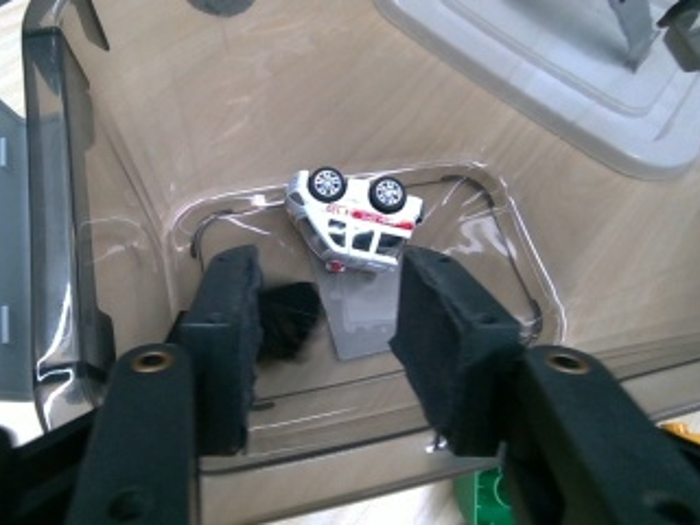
1. How much jaw opening does the white toy car require? Use inches.
1.6 inches
2. From the image, estimate how long the white toy car really is. Use inches.
2.3 inches
